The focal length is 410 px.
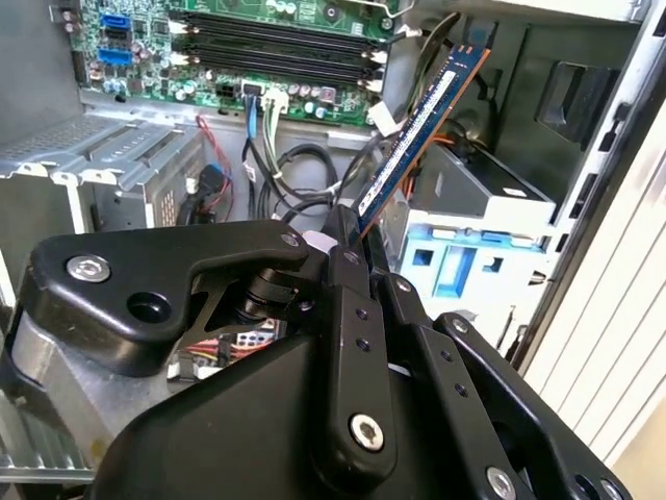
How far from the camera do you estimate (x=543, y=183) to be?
0.27m

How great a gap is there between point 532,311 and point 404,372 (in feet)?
0.68

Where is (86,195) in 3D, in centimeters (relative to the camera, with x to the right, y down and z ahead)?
(-21.8, -4.8, 36.3)

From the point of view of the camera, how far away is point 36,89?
278 millimetres

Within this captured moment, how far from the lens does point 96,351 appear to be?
0.212ft

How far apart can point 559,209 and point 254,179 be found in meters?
0.24

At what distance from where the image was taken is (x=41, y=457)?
1.918 ft

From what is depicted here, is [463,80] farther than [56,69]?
No

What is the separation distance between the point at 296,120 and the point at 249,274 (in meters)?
0.28

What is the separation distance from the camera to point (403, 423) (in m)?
0.08

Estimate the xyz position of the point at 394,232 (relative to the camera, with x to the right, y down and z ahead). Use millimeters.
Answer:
(39, -10, 258)

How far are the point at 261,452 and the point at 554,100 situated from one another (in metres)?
0.23

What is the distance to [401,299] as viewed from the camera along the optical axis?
119 mm

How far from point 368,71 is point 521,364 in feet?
0.79

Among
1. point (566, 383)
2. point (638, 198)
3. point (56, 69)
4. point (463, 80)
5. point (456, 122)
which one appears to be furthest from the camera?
point (566, 383)

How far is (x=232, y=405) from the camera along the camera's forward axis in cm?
6.4

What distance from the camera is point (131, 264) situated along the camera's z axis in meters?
0.07

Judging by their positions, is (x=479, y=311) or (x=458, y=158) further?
(x=458, y=158)

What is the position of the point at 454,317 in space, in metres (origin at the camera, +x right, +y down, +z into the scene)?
(0.035, 0.020, 0.119)

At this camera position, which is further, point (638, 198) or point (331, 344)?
point (638, 198)

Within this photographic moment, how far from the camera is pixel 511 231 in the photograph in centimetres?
23.8

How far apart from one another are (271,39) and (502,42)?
0.606 feet

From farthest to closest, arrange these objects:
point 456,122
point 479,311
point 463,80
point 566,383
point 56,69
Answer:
1. point 566,383
2. point 456,122
3. point 56,69
4. point 479,311
5. point 463,80
